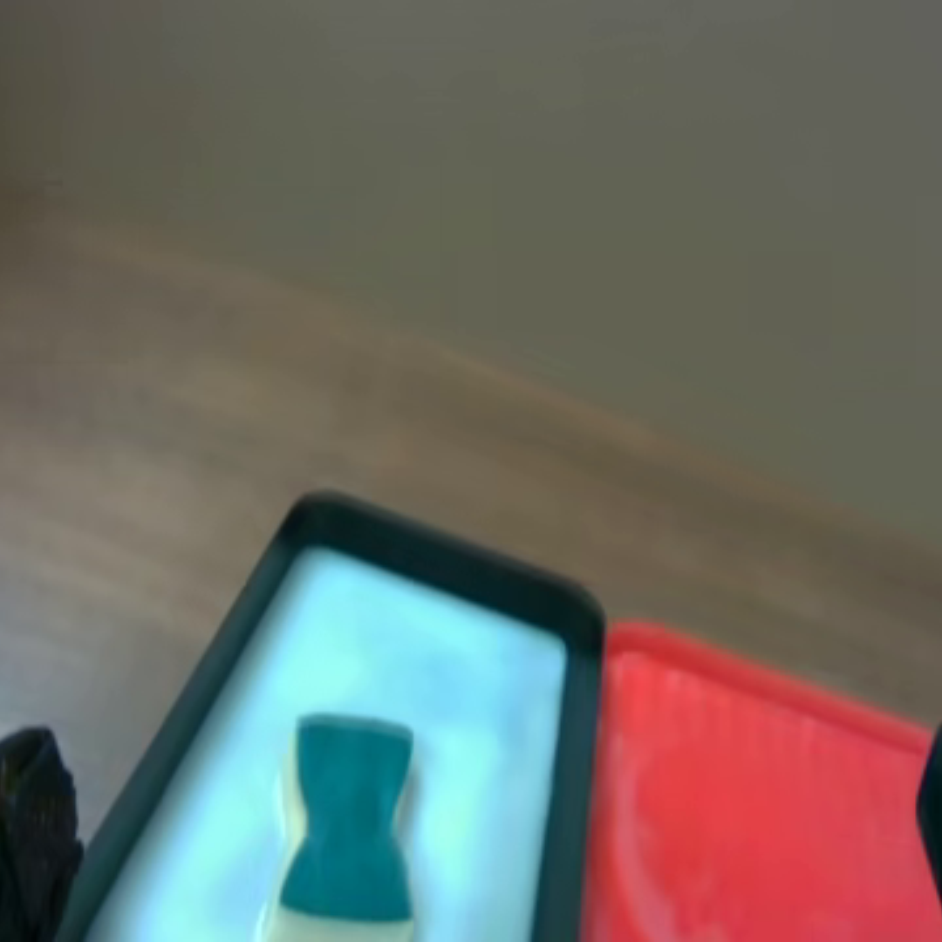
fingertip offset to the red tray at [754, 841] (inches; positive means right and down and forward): [5.3, 11.6, 9.5]
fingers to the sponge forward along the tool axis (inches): 6.5
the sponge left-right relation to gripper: left
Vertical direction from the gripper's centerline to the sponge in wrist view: down
